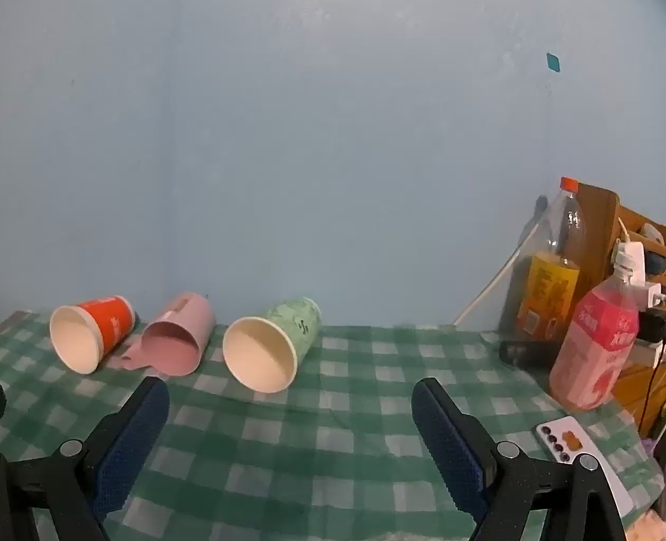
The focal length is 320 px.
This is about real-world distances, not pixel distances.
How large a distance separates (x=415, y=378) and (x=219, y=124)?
0.402m

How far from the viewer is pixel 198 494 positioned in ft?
0.637

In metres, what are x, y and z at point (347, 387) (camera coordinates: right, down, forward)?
(0.018, 0.132, 0.352)

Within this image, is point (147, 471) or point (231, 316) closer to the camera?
point (147, 471)

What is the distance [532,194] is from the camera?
44.0 centimetres

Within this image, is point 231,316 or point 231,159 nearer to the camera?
point 231,159

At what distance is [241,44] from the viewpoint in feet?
1.096

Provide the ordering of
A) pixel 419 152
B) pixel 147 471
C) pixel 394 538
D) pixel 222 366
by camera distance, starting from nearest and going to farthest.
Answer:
pixel 394 538, pixel 147 471, pixel 222 366, pixel 419 152

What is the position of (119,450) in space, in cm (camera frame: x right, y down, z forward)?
(-5.3, 4.5, 5.9)

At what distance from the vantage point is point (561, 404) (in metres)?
0.316

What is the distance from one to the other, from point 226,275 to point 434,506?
0.376 m

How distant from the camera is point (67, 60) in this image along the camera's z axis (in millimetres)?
289

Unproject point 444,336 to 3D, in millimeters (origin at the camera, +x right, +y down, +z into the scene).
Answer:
(173, 98, 473)

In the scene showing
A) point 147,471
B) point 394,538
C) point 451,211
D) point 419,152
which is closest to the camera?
point 394,538

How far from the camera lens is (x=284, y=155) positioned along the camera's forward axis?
391mm

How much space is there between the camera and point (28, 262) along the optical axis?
1.245 ft

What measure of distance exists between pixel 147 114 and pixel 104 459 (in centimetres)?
43.5

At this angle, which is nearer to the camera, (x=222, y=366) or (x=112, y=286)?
(x=222, y=366)

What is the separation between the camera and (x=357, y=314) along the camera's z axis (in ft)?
1.555

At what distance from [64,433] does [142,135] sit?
0.378 metres

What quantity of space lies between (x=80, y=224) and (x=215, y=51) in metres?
0.320

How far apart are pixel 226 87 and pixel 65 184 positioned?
0.933 feet

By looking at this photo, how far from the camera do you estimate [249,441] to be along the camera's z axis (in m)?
0.259
